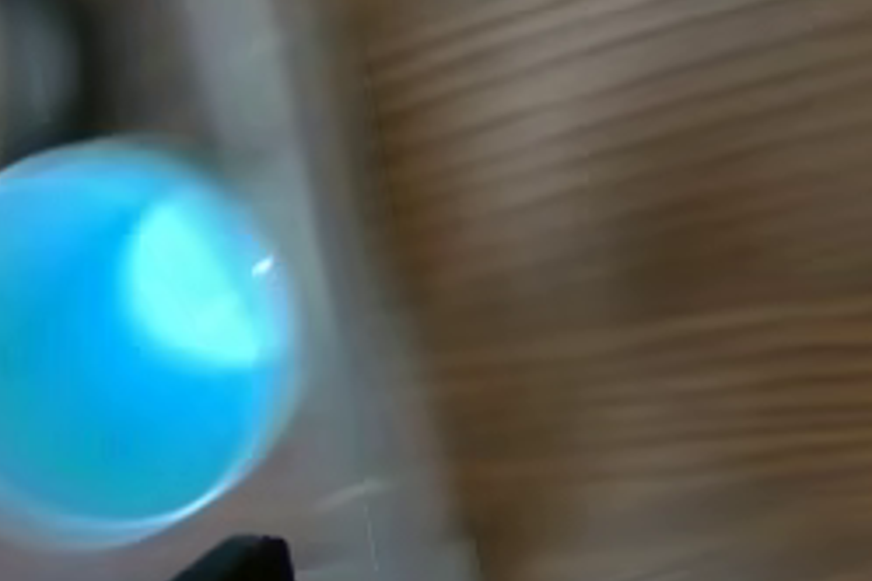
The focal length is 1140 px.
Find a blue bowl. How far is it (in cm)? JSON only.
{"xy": [103, 316], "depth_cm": 26.5}
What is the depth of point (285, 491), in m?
0.340
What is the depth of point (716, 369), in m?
0.332
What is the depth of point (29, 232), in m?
0.244
